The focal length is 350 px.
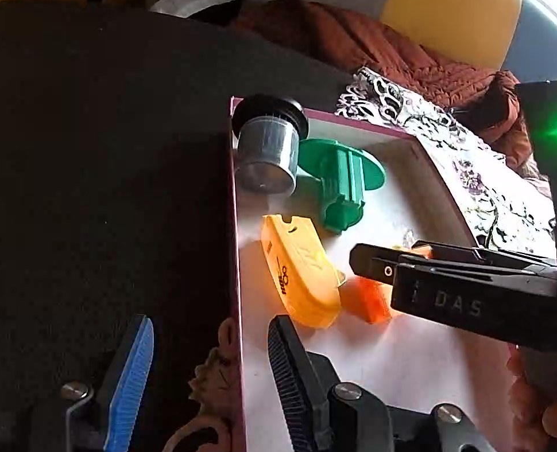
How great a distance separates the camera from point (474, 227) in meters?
0.330

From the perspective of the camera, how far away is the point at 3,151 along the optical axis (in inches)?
8.09

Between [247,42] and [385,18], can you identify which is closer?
[247,42]

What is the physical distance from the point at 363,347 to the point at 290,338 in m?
0.113

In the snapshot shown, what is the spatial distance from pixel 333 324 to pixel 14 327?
176mm

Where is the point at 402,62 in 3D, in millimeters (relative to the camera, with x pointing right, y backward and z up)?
(291, -697, 357)

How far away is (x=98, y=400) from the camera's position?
6.5 cm

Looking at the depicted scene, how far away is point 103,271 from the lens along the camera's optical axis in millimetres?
177

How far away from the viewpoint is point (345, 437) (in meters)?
0.065

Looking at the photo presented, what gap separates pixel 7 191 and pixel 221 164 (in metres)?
0.159

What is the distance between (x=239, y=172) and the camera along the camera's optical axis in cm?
22.0

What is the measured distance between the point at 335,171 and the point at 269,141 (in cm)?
5.0

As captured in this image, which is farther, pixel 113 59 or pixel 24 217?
pixel 113 59

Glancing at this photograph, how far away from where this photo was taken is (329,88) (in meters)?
0.409

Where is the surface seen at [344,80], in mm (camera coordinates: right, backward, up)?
(96, -445, 195)

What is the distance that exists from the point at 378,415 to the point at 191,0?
0.745 meters

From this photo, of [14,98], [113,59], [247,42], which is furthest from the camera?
[247,42]

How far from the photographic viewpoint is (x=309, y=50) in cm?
66.9

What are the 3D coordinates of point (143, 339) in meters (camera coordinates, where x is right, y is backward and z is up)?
(-0.039, -0.095, -0.034)

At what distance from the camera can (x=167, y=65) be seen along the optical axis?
1.136 ft

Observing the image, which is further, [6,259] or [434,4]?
[434,4]

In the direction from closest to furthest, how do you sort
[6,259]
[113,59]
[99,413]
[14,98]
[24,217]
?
[99,413]
[6,259]
[24,217]
[14,98]
[113,59]

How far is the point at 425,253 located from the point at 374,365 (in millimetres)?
80
